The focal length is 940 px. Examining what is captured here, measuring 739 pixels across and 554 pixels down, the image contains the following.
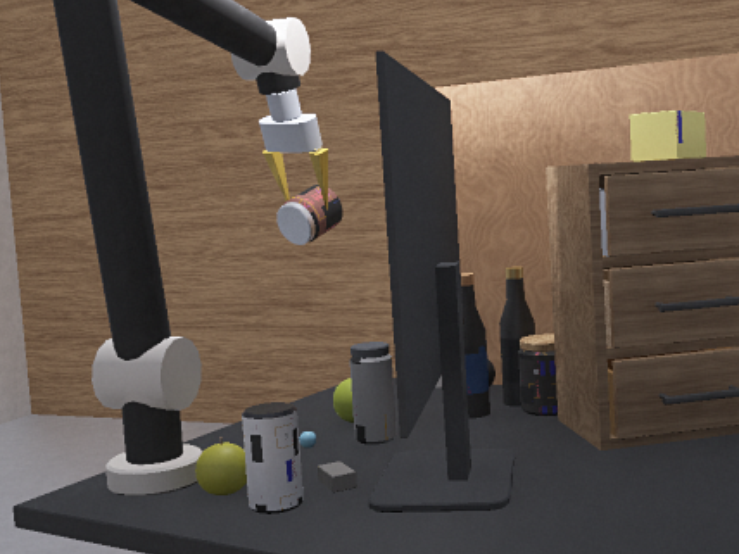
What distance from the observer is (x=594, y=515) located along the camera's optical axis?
1052 mm

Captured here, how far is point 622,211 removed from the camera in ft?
4.100

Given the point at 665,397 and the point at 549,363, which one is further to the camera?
the point at 549,363

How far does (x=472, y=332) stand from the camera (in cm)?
150.4

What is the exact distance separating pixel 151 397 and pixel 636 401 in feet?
2.130

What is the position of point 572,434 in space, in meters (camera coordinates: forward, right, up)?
(1.382, 0.300, -0.233)

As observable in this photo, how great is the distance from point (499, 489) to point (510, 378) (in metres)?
0.449

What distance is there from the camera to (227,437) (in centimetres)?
152.0

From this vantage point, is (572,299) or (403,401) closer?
(403,401)

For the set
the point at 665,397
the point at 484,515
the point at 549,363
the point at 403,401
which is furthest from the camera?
the point at 549,363

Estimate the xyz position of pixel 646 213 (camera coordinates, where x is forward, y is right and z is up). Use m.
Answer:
(1.255, 0.376, 0.087)

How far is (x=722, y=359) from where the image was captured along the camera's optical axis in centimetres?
128.9

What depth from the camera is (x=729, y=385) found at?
1293 millimetres

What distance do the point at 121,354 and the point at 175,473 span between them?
17.1 cm

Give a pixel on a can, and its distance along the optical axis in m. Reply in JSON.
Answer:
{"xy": [271, 458], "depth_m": 1.137}

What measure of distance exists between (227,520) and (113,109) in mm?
521

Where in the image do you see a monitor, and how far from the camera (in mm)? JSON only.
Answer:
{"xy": [429, 304], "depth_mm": 1098}

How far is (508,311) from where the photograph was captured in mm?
1566

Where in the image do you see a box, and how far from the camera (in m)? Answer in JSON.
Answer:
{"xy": [667, 135], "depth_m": 1.298}

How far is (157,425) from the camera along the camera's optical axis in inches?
50.17

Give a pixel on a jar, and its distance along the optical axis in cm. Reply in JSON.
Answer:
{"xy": [373, 392], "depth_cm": 139.7}
